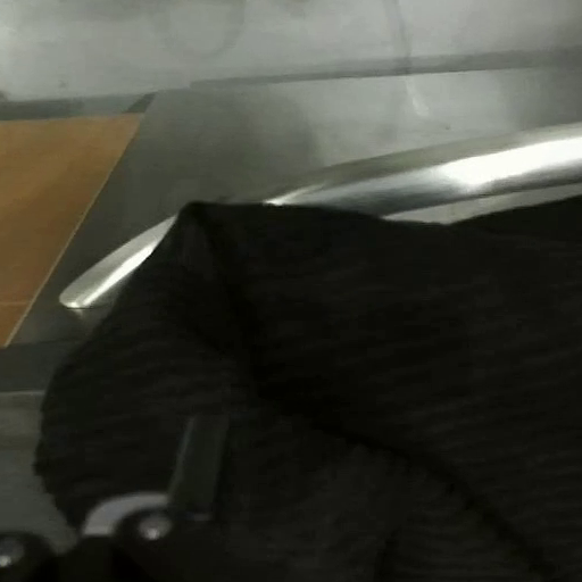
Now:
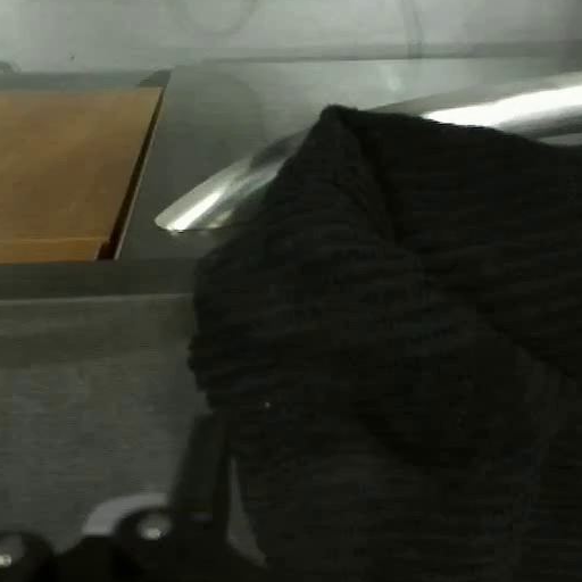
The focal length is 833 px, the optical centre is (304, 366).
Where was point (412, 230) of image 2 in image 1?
[264, 325]
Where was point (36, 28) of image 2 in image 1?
[27, 57]
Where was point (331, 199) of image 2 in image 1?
[165, 309]
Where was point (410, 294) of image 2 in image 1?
[228, 408]
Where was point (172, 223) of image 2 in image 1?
[73, 300]
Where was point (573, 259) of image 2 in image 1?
[426, 348]
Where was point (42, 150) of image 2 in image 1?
[6, 195]
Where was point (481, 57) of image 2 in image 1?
[470, 70]
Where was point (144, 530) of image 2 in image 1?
on the gripper
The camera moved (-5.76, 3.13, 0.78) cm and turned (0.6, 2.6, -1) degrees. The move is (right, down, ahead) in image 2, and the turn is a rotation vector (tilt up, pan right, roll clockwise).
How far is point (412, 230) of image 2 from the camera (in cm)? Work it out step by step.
Match in image 1: (264, 325)
Lens distortion: small
Without the rotation = (264, 325) rotated by (-0.6, -2.6, 1) degrees = (227, 333)
Disparity in x = 227 - 412 = -185 px
Pixels from centre = 227 - 304 = -77 px
Depth = (focal length * move right - pixels from centre * move ahead) / disparity = (833 * (-5.76) - (-77) * 0.78) / (-185) = (-4798.08 - (-60.06)) / (-185) = -4738.02 / (-185) = 25.6 cm
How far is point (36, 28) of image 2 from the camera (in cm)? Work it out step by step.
Match in image 1: (27, 57)
Lens distortion: small
Without the rotation = (27, 57) rotated by (-0.6, -2.6, 1) degrees = (-9, 57)
Disparity in x = -9 - 36 = -45 px
Pixels from centre = -9 - 304 = -313 px
Depth = (focal length * move right - pixels from centre * move ahead) / disparity = (833 * (-5.76) - (-313) * 0.78) / (-45) = (-4798.08 - (-244.14)) / (-45) = -4553.94 / (-45) = 101.2 cm
